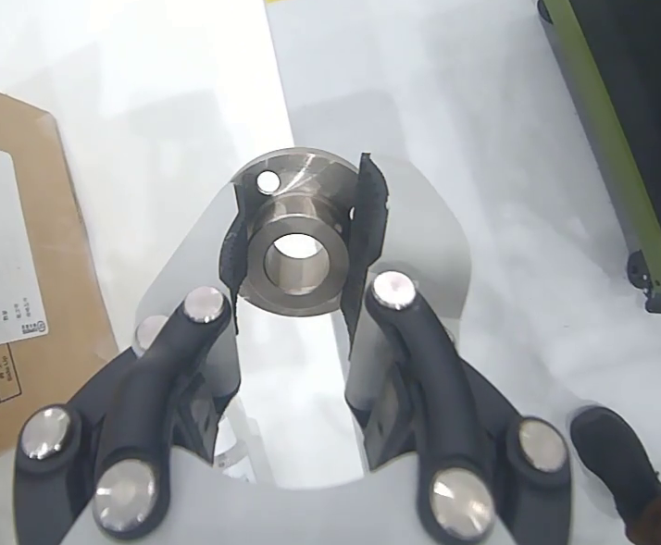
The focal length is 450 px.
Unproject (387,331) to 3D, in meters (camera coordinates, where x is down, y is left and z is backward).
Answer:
(0.011, -0.010, -0.087)

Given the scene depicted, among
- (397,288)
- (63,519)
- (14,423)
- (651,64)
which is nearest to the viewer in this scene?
(63,519)

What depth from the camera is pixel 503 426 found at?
0.081 meters

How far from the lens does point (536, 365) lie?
917 millimetres

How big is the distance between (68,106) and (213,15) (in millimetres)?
146

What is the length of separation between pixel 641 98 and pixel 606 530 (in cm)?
80.5

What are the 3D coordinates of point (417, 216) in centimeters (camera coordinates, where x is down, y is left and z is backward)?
(-1.3, -1.9, -10.4)

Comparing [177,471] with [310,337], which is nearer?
[177,471]

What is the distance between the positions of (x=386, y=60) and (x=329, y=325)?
2.435ft

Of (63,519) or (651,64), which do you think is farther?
(651,64)

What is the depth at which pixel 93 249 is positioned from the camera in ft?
1.148

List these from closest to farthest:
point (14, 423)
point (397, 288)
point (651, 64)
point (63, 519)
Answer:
point (63, 519), point (397, 288), point (14, 423), point (651, 64)

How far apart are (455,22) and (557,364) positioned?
72.1 centimetres

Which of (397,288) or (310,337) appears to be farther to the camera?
(310,337)

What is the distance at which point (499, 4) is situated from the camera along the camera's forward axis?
2.830ft

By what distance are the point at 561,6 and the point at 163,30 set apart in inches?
28.83

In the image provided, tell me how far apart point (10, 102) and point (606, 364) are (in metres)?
1.029

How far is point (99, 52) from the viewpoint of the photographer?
1.104 feet

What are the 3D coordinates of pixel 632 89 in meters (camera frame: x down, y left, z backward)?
(-0.314, -0.528, -0.744)

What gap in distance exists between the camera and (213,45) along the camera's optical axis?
0.328m

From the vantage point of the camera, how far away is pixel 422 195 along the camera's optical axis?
0.109 m

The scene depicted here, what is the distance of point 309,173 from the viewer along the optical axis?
12.6 cm

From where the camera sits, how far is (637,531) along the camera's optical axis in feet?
2.716
